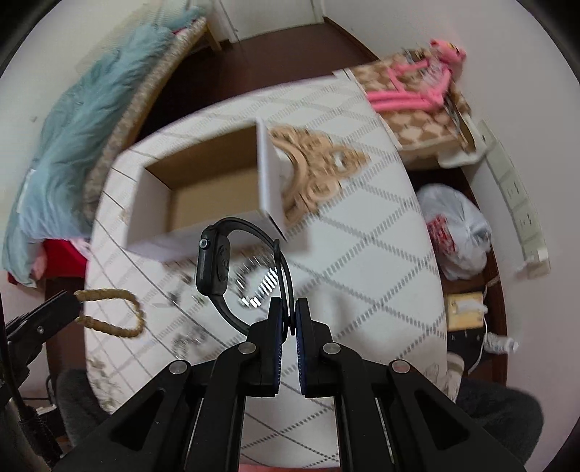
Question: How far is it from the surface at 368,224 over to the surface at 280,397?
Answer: about 201 millimetres

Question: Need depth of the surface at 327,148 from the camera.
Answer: about 265 millimetres

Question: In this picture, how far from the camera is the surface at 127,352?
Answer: about 241 millimetres

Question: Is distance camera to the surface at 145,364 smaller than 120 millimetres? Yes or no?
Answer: no

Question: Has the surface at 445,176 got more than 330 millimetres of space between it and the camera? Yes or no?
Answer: yes

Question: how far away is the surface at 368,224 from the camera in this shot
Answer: about 225 millimetres

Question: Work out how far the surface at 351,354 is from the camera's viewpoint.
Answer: about 76 millimetres

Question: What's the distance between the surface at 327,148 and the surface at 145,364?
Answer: about 380 millimetres

